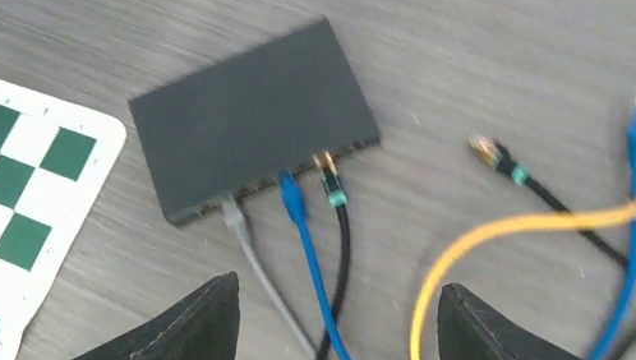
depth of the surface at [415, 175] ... 39 centimeters
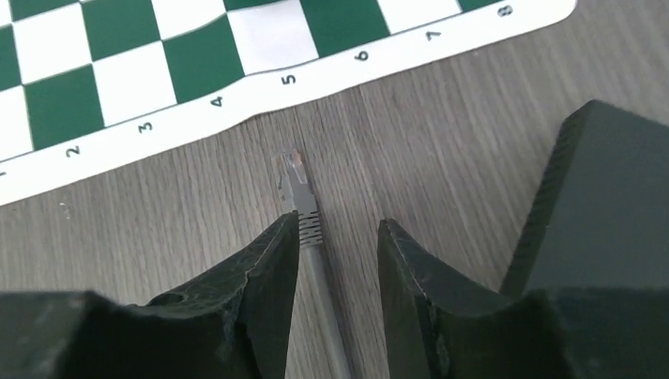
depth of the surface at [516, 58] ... 19 centimeters
